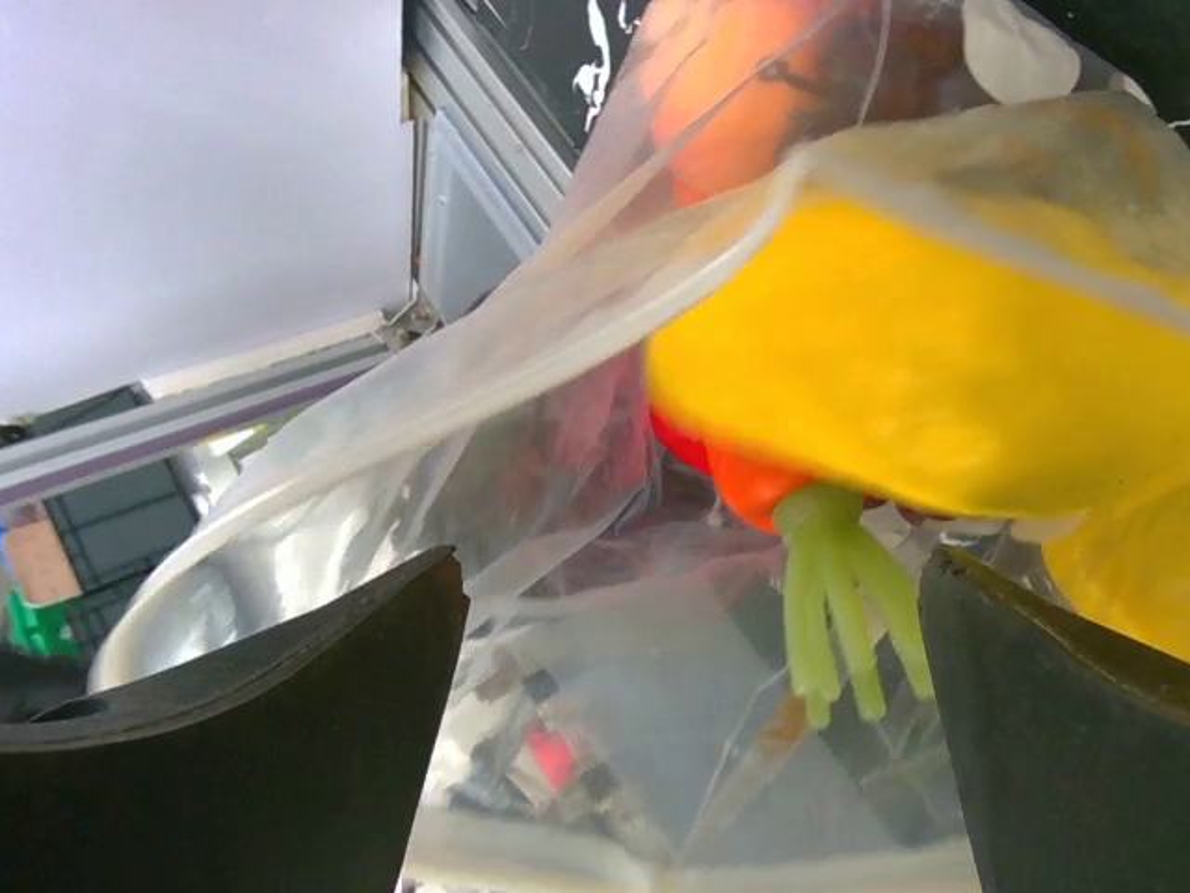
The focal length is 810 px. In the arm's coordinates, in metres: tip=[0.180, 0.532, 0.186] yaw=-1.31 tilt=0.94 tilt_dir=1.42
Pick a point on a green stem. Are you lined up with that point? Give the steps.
Green stem: pixel (839, 598)
Going straight down, the gripper lands at: (1092, 339)
Offset right in the picture ≈ 0.006 m, ignoring height (the point only appears left of the landing spot because of the viewpoint)
Offset up in the picture ≈ -0.034 m
Picture right, in the arm's axes = (cos(yaw), sin(yaw)) = (cos(-1.31), sin(-1.31)) = (0.258, -0.966)
Picture up, in the arm's axes = (-sin(yaw), cos(yaw)) = (0.966, 0.258)
Move = offset right × picture right + offset up × picture up = 0.006 × (0.258, -0.966) + (-0.034) × (0.966, 0.258) = (-0.031, -0.015) m
Goal = tip + move = (0.180, 0.532) + (-0.031, -0.015) = (0.149, 0.517) m
Length of the move = √((-0.031)² + (-0.015)²) = 0.034 m
Lined up (within 0.02 m)? 0.034 ≥ 0.02, so no
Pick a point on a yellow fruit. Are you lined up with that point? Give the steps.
Yellow fruit: pixel (951, 354)
Going straight down, the gripper lands at: (1092, 339)
Offset right in the picture ≈ 0.021 m, ignoring height (the point only appears left of the landing spot because of the viewpoint)
Offset up in the picture ≈ 0.032 m
Picture right, in the arm's axes = (cos(yaw), sin(yaw)) = (cos(-1.31), sin(-1.31)) = (0.258, -0.966)
Picture up, in the arm's axes = (-sin(yaw), cos(yaw)) = (0.966, 0.258)
Move = offset right × picture right + offset up × picture up = 0.021 × (0.258, -0.966) + 0.032 × (0.966, 0.258) = (0.036, -0.012) m
Goal = tip + move = (0.180, 0.532) + (0.036, -0.012) = (0.216, 0.520) m
Length of the move = √(0.036² + (-0.012)²) = 0.038 m
Lined up (within 0.02 m)? 0.038 ≥ 0.02, so no
